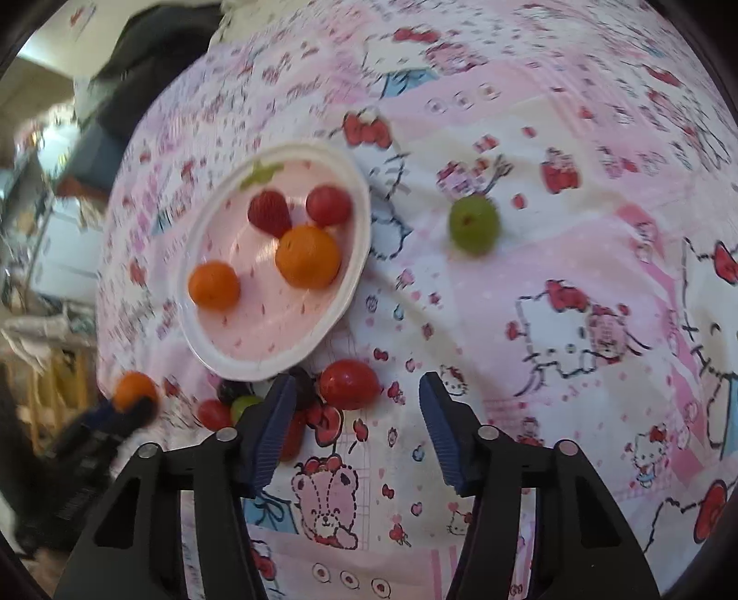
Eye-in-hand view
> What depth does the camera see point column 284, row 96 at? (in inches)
10.1 in.
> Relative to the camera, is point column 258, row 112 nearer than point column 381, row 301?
No.
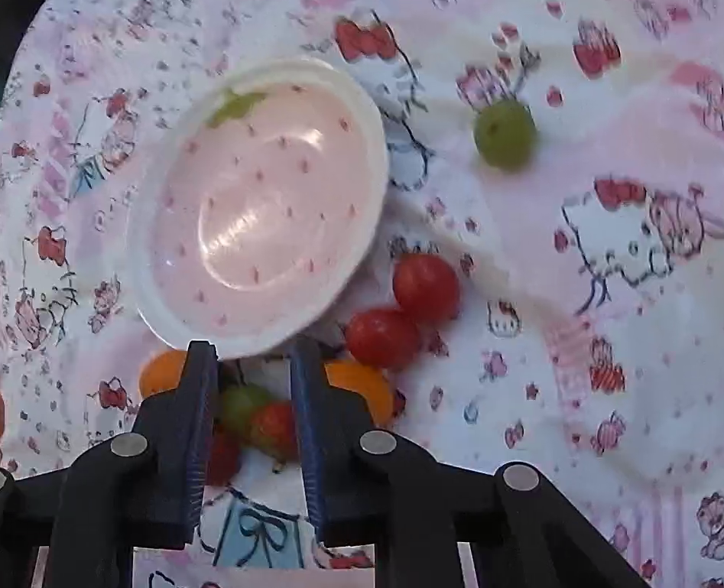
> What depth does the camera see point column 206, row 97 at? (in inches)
12.0 in.
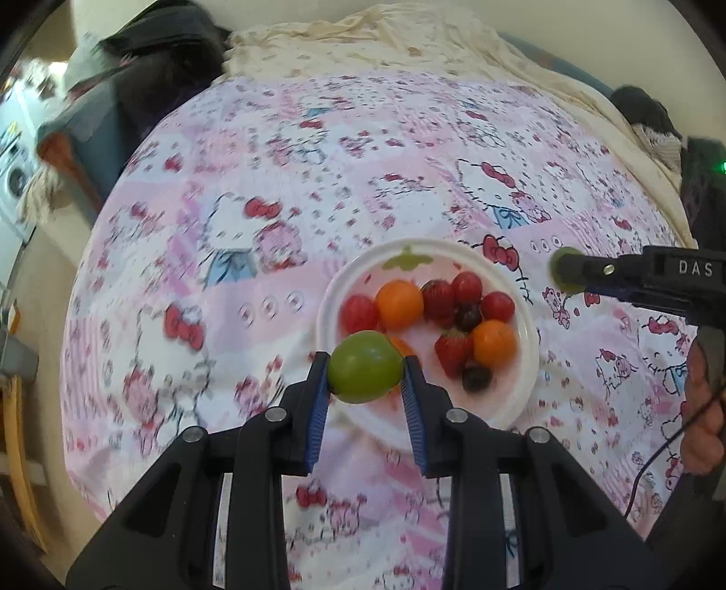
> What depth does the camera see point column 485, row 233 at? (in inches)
11.0 in.
